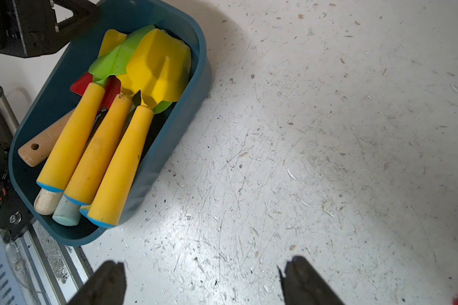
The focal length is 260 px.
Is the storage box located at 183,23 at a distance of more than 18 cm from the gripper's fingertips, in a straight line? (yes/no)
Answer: yes
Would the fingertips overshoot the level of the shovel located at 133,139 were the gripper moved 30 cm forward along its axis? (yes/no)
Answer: yes
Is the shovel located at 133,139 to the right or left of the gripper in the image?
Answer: left
